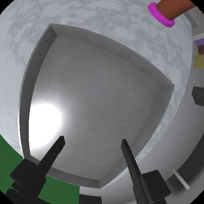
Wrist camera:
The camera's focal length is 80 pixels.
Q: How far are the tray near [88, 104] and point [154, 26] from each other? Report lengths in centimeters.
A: 23.3
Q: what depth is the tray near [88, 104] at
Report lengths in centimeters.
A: 13.0
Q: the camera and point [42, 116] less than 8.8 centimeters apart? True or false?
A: False.
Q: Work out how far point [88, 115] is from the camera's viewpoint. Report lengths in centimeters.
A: 13.3
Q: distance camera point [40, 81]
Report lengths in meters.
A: 0.114
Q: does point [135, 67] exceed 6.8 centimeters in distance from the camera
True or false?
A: True.
